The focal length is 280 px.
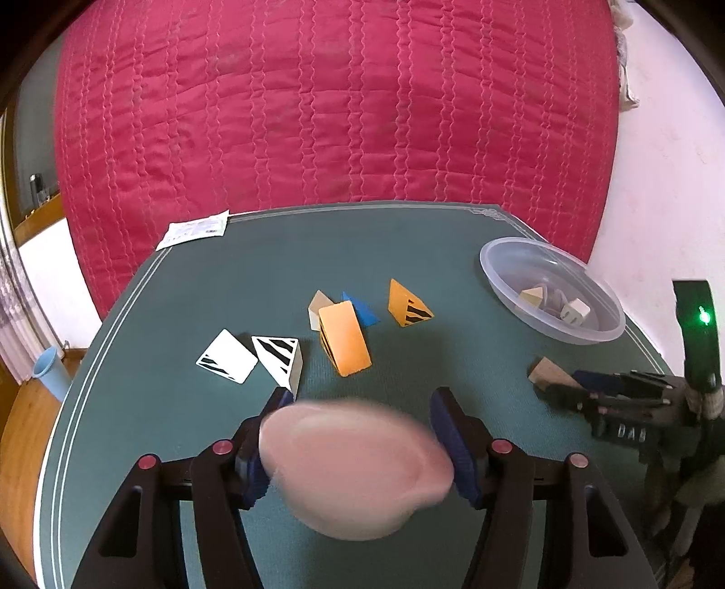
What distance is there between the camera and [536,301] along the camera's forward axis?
0.908 feet

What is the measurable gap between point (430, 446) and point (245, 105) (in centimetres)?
61.9

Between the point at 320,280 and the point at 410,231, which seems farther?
the point at 410,231

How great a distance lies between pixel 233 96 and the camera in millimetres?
380

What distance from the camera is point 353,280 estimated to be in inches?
13.21

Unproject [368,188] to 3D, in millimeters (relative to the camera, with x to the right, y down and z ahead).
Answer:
(11, -279, 558)

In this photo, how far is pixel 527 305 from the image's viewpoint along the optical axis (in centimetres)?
25.4

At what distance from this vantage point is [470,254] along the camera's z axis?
401 mm

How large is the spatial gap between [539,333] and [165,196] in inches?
28.82

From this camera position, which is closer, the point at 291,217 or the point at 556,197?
the point at 291,217

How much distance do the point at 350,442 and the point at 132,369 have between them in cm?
26.7

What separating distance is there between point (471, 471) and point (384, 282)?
0.917 ft

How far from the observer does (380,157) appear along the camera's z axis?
1.710 feet

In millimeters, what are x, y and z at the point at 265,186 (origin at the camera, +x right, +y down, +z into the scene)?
(-205, -275, 513)

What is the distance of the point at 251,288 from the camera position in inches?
12.61

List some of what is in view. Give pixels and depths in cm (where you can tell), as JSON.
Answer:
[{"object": "cream wedge", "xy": [319, 306]}, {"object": "red quilted bed", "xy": [340, 99], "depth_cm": 42.8}, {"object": "paper leaflet", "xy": [195, 233], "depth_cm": 43.9}, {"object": "blue cup", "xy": [49, 367]}, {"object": "blurred pink dish", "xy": [356, 466], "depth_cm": 7.6}, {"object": "blue wedge", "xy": [360, 308]}]

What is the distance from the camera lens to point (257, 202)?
52.9 cm

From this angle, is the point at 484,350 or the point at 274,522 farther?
the point at 484,350
